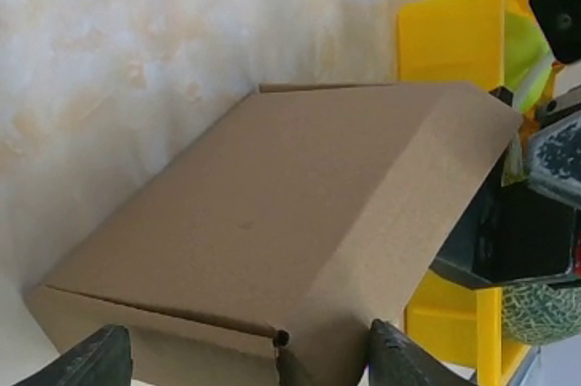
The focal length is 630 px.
Along the camera's depth axis, the tray @ x=450, y=37 relative to the box @ x=283, y=227 is farther.
Horizontal direction the tray @ x=450, y=37 must be moved in the image to align with the gripper: left.
Moving the box @ x=283, y=227 over to the tray @ x=450, y=37 requires a horizontal shift in the frame to the right.
The answer for where the box @ x=283, y=227 is vertically in the image relative to the tray @ x=450, y=37 is down.
